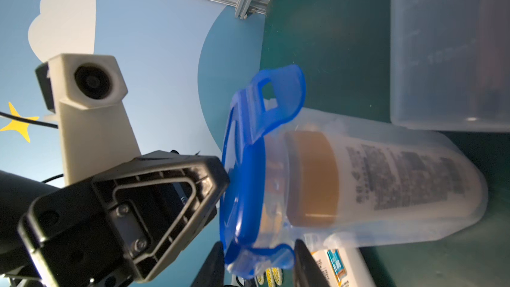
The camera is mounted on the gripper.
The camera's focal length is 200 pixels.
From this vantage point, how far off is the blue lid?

8.4 cm

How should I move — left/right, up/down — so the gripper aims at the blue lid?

Left 0.3 cm, up 5.6 cm

